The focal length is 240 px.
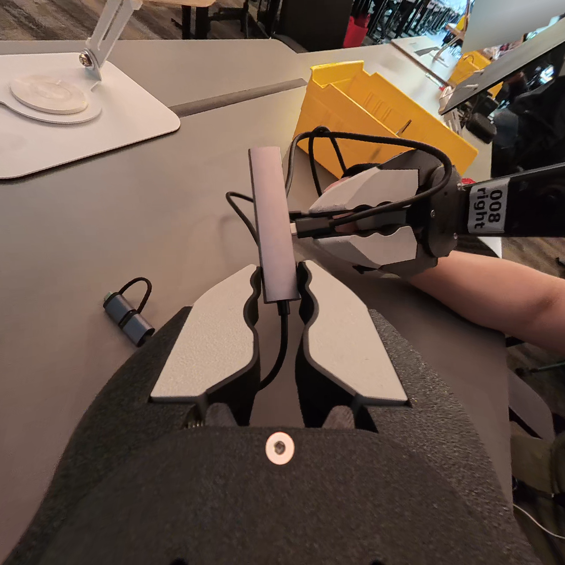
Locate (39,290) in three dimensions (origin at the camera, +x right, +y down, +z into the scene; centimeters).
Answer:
(-18.0, 0.6, 17.6)

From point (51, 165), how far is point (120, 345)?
0.19 metres

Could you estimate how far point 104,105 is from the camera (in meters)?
0.28

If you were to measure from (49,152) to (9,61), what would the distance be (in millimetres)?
148

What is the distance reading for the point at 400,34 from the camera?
453.5 cm

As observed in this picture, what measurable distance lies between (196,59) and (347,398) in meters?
0.59

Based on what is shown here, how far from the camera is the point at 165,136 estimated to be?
11.91 inches

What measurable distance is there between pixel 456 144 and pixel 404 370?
1.802 ft

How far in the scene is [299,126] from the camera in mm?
386

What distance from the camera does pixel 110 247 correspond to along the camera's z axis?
21.0 centimetres

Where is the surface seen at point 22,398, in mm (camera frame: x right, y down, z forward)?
(-160, 72, 146)

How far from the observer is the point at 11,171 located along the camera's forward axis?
0.21 m

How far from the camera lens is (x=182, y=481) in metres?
0.04

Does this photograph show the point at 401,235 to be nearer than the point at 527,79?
Yes

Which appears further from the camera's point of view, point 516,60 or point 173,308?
point 516,60

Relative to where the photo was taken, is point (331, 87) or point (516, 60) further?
point (516, 60)

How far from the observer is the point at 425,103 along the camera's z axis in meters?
1.02
